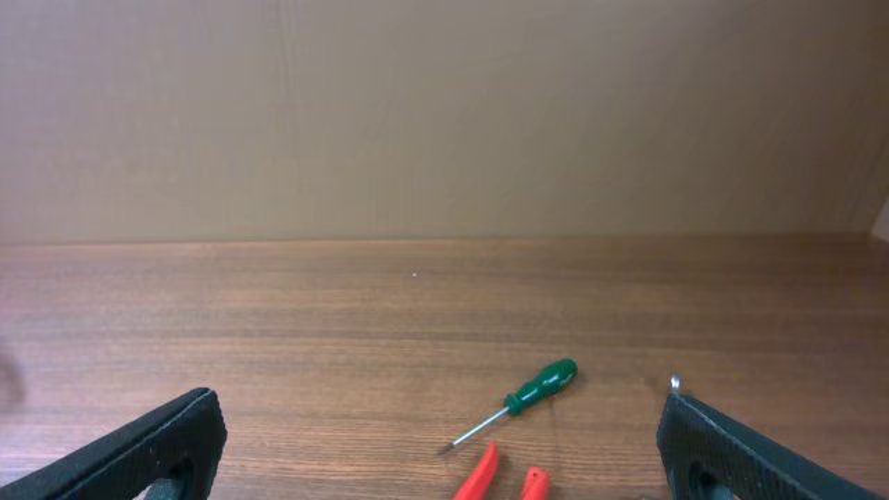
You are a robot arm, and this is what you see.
the green screwdriver separation from fingertips (m): 0.282
